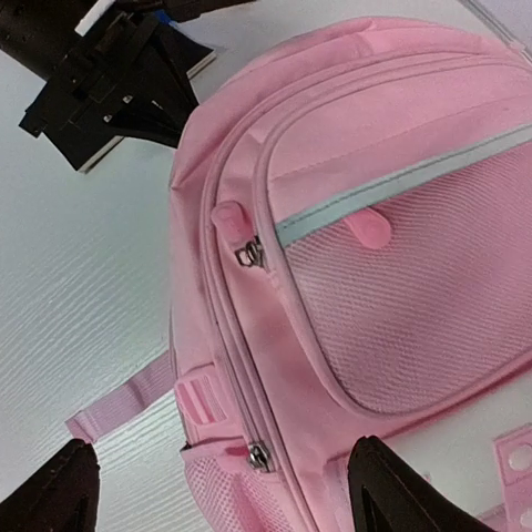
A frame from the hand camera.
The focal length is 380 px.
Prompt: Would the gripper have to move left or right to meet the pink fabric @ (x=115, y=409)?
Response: Left.

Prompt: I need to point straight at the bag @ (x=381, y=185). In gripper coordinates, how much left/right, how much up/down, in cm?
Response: 6.4 cm to the right, 5.1 cm up.

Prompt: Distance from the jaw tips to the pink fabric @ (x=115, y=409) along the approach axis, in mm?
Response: 134 mm.

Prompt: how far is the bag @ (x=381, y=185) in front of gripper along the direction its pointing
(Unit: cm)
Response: 9.0 cm.

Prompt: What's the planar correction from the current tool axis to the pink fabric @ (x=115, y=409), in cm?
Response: 8.7 cm to the left, 13.2 cm down.

